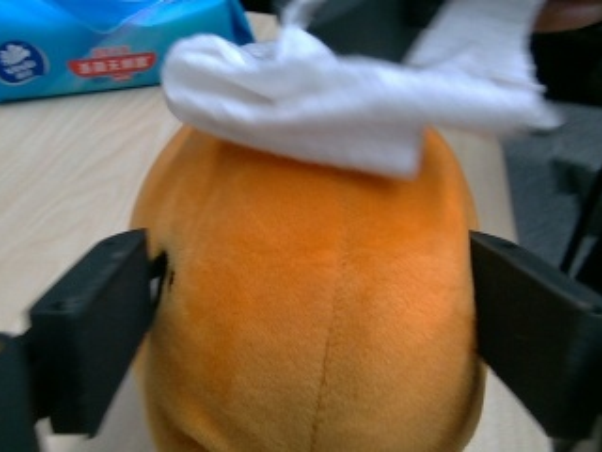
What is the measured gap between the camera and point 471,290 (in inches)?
3.48

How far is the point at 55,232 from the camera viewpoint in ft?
0.675

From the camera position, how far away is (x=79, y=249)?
0.201 meters

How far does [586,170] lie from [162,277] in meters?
1.474

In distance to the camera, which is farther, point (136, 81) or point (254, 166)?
point (136, 81)

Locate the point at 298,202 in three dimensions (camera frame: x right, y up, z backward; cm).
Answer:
(-0.1, 0.5, -8.0)

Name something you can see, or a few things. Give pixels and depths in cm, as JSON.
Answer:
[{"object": "orange plush toy", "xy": [318, 311], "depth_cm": 7.4}, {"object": "blue wipes pack", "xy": [93, 48], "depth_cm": 26.6}]

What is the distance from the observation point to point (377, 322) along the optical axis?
75mm

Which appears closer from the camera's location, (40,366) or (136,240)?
(40,366)

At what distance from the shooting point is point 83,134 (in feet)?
0.859

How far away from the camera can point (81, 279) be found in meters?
0.067

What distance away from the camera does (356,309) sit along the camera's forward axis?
7.5cm

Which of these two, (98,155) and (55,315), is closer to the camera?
(55,315)

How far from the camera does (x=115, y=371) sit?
0.070 meters

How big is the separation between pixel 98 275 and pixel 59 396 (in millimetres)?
20

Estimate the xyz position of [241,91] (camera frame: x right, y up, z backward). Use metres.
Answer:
(-0.013, 0.028, -0.085)

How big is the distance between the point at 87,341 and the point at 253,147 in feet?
0.160

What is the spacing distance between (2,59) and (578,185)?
1375 millimetres
